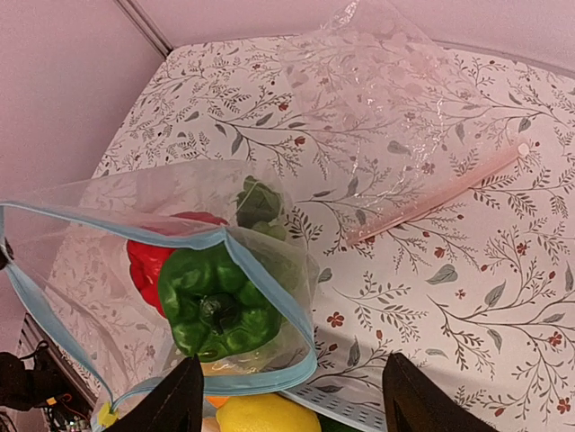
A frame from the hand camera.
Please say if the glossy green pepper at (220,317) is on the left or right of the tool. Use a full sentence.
To reach the glossy green pepper at (220,317), the hand has to go left.
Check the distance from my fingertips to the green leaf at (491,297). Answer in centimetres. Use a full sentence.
The green leaf at (491,297) lies roughly 26.4 centimetres from the fingertips.
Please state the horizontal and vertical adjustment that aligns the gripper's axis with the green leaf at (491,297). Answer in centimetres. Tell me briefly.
Move 20.6 centimetres to the right and 9.8 centimetres down.
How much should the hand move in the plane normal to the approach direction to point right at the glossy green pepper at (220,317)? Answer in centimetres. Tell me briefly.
Go 3.7 centimetres to the left and 2.8 centimetres down.
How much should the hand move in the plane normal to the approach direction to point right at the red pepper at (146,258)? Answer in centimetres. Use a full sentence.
The gripper should go 10.2 centimetres to the left and 2.7 centimetres down.
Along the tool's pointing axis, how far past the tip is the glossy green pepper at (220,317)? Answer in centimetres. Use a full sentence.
Ignoring sideways offset, the glossy green pepper at (220,317) is ahead of the fingertips along the approach axis by 5.4 centimetres.
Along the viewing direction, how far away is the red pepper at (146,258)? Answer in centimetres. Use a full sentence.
Judging by eye, the red pepper at (146,258) is 20.1 centimetres from the camera.
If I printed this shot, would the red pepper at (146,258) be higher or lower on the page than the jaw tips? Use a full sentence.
In the shot, the red pepper at (146,258) appears higher than the jaw tips.
